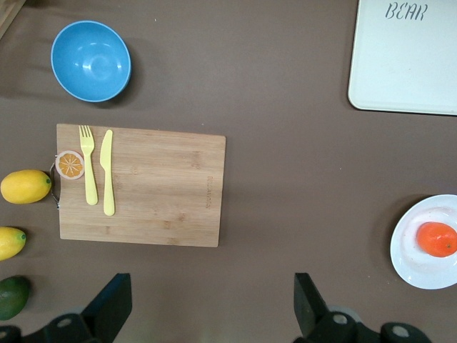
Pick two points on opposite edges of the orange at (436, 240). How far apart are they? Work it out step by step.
Real size ≈ 7.3 cm
Endpoints: (436, 222), (436, 256)
Size in pixels = 256 - 222 = 34 px
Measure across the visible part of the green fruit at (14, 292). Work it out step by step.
Real size ≈ 7.7 cm
Endpoints: (14, 276), (14, 316)
Size in pixels = 316 - 276 = 40 px
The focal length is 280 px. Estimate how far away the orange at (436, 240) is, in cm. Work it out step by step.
Distance = focal length * real size / size in pixels = 280 * 7.3 / 34 = 60.1 cm
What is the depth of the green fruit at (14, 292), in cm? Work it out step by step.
Distance = focal length * real size / size in pixels = 280 * 7.7 / 40 = 53.9 cm
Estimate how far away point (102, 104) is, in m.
0.541
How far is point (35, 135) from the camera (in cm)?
54.3
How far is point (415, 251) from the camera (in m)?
0.636
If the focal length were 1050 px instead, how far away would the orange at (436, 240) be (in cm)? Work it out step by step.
Distance = focal length * real size / size in pixels = 1050 * 7.3 / 34 = 225.4 cm
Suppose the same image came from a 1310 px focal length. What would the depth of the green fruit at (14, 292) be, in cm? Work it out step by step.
Distance = focal length * real size / size in pixels = 1310 * 7.7 / 40 = 252.2 cm
